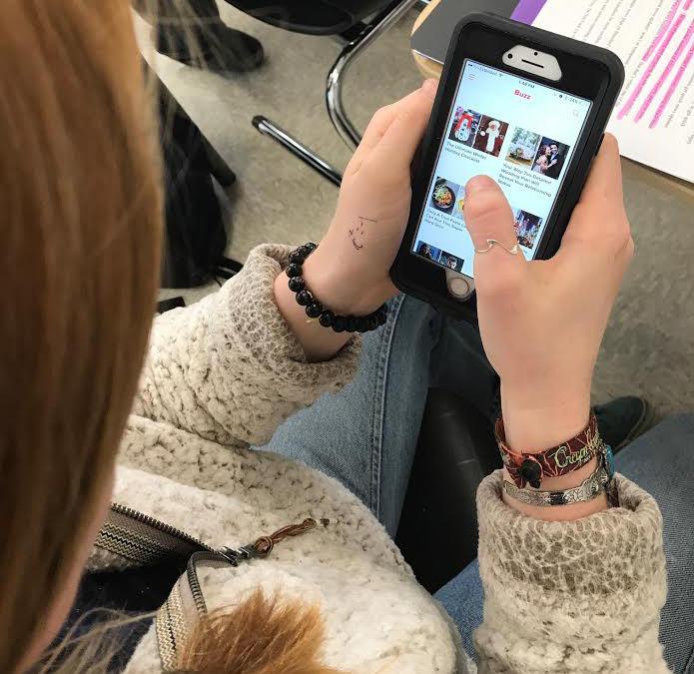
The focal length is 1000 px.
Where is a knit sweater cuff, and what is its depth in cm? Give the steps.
Position in the image: (571, 577)
Opposite edges: (481, 573), (663, 581)
Size in pixels = √((663 - 481)² + (581 - 573)²) = 182 px
Actual size ≈ 8.8 cm
Depth = focal length × actual size / size in pixels = 1000 × 8.8 / 182 = 48.4 cm
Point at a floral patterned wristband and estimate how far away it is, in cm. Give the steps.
Position in the image: (549, 456)
Opposite edges: (504, 465), (603, 444)
Size in pixels = √((603 - 504)² + (465 - 444)²) = 101 px
Actual size ≈ 5.1 cm
Depth = focal length × actual size / size in pixels = 1000 × 5.1 / 101 = 50.5 cm
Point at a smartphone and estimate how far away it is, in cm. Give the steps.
Position in the image: (504, 139)
Opposite edges: (426, 301), (561, 37)
Size in pixels = √((561 - 426)² + (301 - 37)²) = 297 px
Actual size ≈ 15.8 cm
Depth = focal length × actual size / size in pixels = 1000 × 15.8 / 297 = 53.2 cm
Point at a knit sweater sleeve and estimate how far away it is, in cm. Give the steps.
Position in the image: (235, 360)
Opposite edges: (135, 404), (356, 338)
Size in pixels = √((356 - 135)² + (404 - 338)²) = 231 px
Actual size ≈ 13.5 cm
Depth = focal length × actual size / size in pixels = 1000 × 13.5 / 231 = 58.4 cm
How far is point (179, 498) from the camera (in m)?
0.542
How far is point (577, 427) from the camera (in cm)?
50.3
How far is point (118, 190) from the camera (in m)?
0.341
